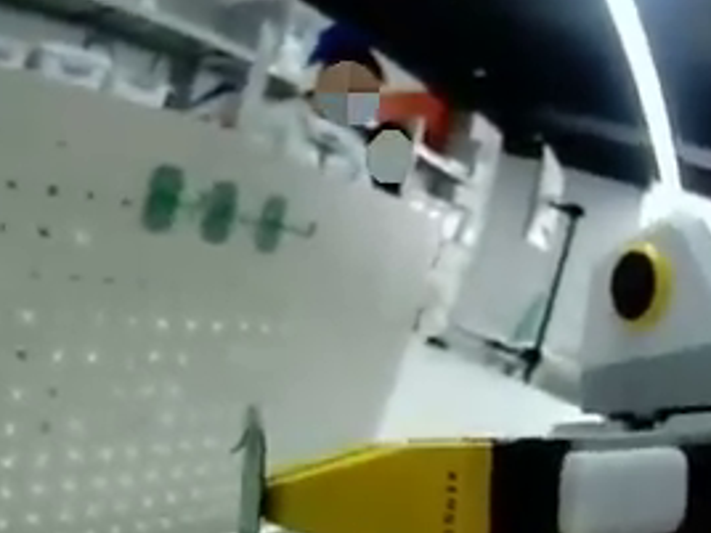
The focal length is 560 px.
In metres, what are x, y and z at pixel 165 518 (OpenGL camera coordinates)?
(-0.157, -0.215, -0.427)

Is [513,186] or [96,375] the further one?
[513,186]

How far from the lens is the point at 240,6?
3092 mm

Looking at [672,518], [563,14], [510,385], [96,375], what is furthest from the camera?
[563,14]

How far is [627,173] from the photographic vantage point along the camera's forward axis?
5.190 m

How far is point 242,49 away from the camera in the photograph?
8.873ft

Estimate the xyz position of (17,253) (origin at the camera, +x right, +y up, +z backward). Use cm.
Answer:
(-18.8, 1.3, -27.8)

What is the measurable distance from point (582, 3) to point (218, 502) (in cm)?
367.3

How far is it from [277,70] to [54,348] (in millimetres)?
2856

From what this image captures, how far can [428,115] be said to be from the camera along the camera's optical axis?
4.688m

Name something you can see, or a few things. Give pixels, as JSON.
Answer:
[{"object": "hook assembly", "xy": [248, 497]}]

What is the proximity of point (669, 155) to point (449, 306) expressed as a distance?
7.873ft

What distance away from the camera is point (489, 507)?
10.9 cm

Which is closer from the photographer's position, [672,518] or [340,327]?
[672,518]

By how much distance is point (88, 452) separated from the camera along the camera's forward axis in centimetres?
34.9

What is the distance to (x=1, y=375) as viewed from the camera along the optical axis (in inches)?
11.18

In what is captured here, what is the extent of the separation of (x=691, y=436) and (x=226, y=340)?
0.358 metres

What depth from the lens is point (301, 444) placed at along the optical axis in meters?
0.551
